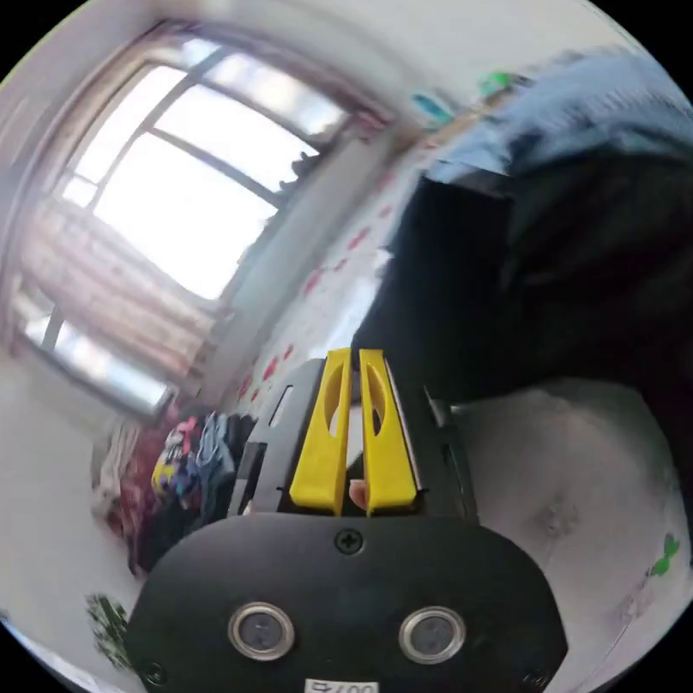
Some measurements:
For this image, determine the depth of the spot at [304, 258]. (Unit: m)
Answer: 2.05 meters.
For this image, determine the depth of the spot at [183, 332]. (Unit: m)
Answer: 1.76 meters.
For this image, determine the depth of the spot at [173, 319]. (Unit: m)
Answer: 1.70 meters.
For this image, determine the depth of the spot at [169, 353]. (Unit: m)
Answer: 1.74 meters.
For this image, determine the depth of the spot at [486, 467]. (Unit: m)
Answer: 0.27 meters.
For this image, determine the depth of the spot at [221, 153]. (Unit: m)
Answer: 1.56 meters.
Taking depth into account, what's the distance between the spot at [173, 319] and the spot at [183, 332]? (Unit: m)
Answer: 0.14 meters.
